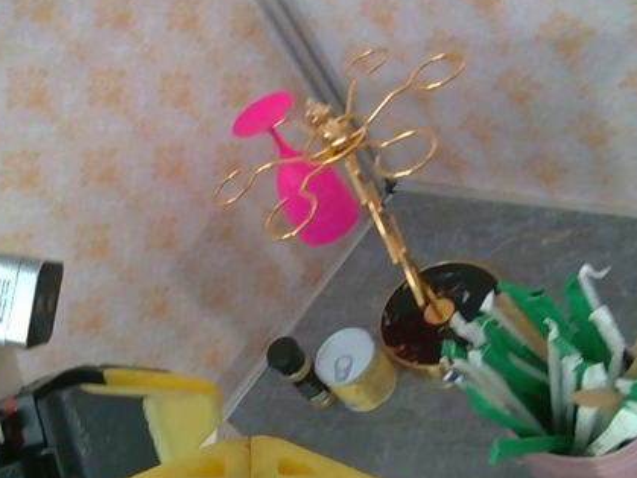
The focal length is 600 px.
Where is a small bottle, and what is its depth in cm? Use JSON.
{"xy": [286, 358], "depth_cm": 67.0}
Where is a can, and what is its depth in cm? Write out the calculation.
Pixel: (354, 366)
Opposite edges: (328, 338), (385, 400)
Apparent size = sqrt((385 - 328)**2 + (400 - 338)**2) = 84 px
Physical size ~ 9.4 cm
Depth = focal length * physical size / apparent size = 600 * 9.4 / 84 = 67.1 cm
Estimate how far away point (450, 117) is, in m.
0.786
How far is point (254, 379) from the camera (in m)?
0.838
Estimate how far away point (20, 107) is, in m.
0.661
